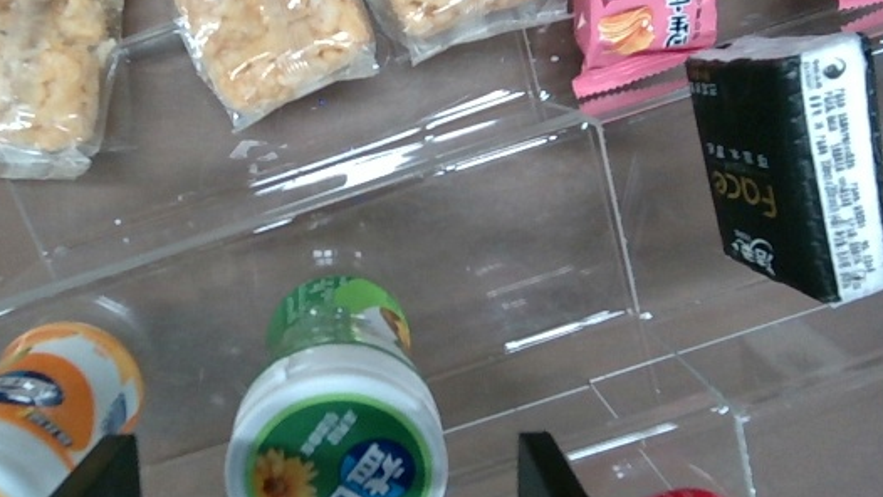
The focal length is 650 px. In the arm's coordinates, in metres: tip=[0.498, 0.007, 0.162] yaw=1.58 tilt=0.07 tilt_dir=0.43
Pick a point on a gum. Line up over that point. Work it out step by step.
Gum: at (336, 444)
Spot straight below the gripper: (334, 439)
Offset right in the image ≈ 0.000 m
Offset up in the image ≈ 0.000 m
Image right, in the arm's axes = (cos(yaw), sin(yaw)) = (cos(1.58), sin(1.58)) = (-0.009, 1.000)
Image up, in the arm's axes = (-sin(yaw), cos(yaw)) = (-1.000, -0.009)
Move = offset right × image right + offset up × image up = 0.000 × (-0.009, 1.000) + 0.000 × (-1.000, -0.009) = (0.000, 0.000) m
Goal = tip + move = (0.498, 0.007) + (0.000, 0.000) = (0.498, 0.007) m
Distance to move = √(0.000² + 0.000²) = 0.000 m
Lined up to begin with (within 0.02 m)? 0.000 < 0.02, so yes
